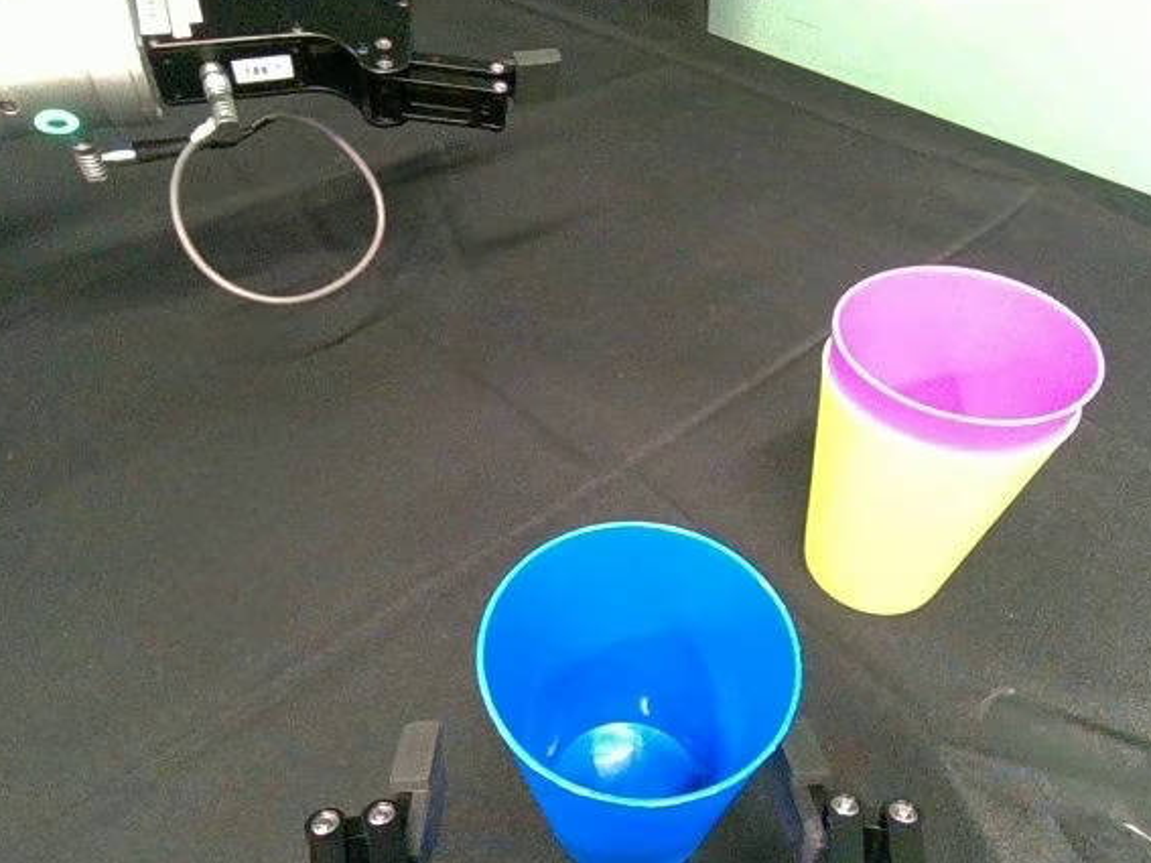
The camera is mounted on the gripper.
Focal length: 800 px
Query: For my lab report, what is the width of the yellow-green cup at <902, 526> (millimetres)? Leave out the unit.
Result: 63
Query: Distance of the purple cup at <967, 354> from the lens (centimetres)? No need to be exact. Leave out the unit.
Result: 23
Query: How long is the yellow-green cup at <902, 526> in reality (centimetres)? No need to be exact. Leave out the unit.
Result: 10
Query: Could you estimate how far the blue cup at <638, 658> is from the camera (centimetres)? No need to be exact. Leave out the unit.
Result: 21
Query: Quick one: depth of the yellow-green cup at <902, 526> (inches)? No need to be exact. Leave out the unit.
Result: 8
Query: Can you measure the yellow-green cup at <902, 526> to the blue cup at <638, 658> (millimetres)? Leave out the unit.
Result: 80
